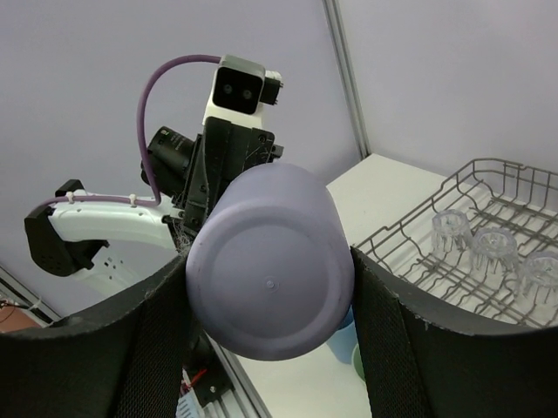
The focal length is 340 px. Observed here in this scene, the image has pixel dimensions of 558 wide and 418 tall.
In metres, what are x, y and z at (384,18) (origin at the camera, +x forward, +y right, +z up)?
(0.804, 0.256, 0.456)

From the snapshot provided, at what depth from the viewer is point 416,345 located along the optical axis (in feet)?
0.242

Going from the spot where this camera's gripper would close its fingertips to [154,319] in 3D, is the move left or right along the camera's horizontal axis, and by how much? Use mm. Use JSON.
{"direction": "left", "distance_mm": 32}

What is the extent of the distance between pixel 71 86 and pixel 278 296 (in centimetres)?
76.5

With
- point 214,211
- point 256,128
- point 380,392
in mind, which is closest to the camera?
point 380,392

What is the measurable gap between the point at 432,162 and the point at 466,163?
0.103 metres

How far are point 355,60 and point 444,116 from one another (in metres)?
0.306

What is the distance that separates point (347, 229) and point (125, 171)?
56.6cm

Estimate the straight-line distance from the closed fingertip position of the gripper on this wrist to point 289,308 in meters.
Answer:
0.033

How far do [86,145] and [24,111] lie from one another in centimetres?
12.4

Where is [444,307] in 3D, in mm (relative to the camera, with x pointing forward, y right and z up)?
(85, 42, -25)

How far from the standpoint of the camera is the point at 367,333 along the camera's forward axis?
0.375 ft

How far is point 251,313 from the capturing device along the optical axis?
120 millimetres

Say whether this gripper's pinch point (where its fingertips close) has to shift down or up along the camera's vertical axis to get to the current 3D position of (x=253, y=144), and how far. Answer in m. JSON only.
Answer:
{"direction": "up", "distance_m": 0.076}

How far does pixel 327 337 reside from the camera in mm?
124

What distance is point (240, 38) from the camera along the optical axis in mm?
827

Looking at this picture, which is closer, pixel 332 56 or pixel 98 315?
pixel 98 315

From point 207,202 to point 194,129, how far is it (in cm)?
65.3

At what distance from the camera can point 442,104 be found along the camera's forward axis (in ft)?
2.649

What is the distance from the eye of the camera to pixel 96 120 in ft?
2.414

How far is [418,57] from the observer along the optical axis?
2.580ft

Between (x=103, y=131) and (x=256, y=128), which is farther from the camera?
(x=103, y=131)

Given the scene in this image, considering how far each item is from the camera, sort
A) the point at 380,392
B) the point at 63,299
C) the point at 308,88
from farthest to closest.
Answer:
the point at 308,88 > the point at 63,299 > the point at 380,392

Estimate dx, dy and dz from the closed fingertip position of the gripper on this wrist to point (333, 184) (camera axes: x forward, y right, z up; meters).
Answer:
(0.916, 0.177, 0.101)

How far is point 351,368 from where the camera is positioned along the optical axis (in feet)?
1.973

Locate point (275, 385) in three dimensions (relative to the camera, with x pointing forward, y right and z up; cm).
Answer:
(62.7, -0.4, -32.5)
